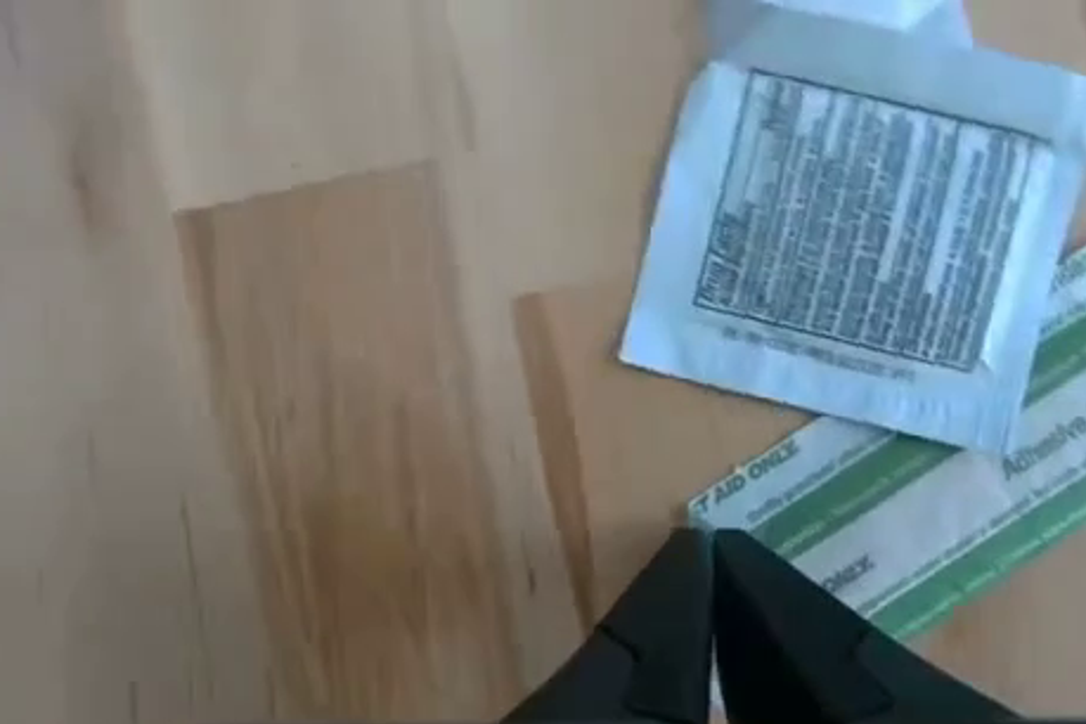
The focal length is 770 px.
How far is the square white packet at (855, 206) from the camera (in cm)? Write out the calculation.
Real size ≈ 5.6 cm
Edge pixels: (667, 160), (1057, 257)
Apparent size = √((1057 − 667)² + (257 − 160)²) = 402 px
Depth = focal length × real size ÷ apparent size = 770 × 5.6 ÷ 402 = 10.7 cm
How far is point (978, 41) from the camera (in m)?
0.104
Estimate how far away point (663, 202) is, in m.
0.103
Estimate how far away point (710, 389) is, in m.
0.105
